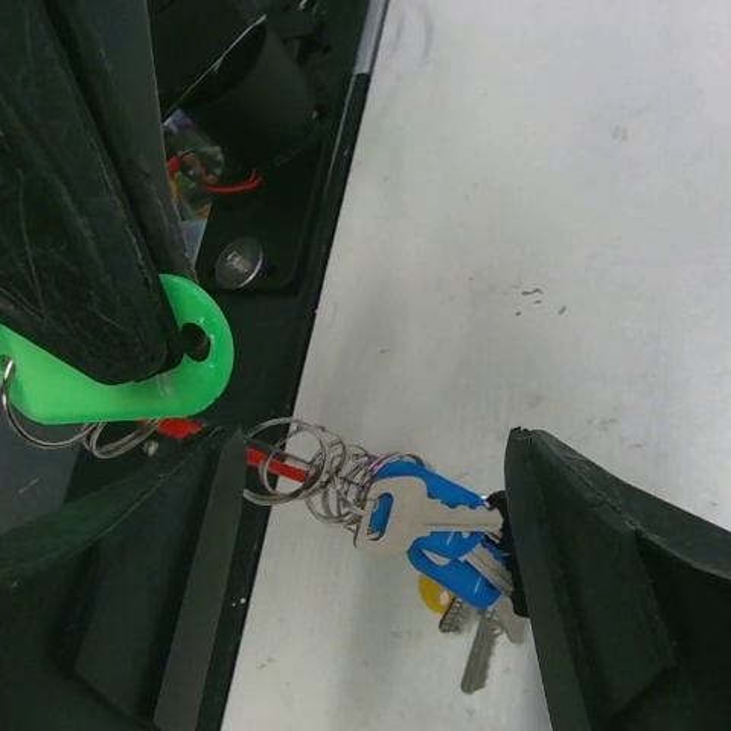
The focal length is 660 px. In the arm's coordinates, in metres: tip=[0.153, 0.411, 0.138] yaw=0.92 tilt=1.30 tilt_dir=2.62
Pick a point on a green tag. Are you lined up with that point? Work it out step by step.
Green tag: pixel (86, 399)
Spot straight below the gripper: (371, 445)
Error right in the picture ≈ -0.022 m
Error up in the picture ≈ -0.006 m, after correcting for the viewing angle (in raw pixels, the point is above the landing spot)
Picture right, in the arm's axes = (cos(yaw), sin(yaw)) = (cos(0.92), sin(0.92)) = (0.606, 0.796)
Picture up, in the arm's axes = (-sin(yaw), cos(yaw)) = (-0.796, 0.606)
Move = error right × picture right + error up × picture up = -0.022 × (0.606, 0.796) + (-0.006) × (-0.796, 0.606) = (-0.009, -0.021) m
Goal = tip + move = (0.153, 0.411) + (-0.009, -0.021) = (0.144, 0.390) m
Distance to move = √((-0.009)² + (-0.021)²) = 0.023 m
Lined up (within 0.02 m)? 0.023 ≥ 0.02, so no
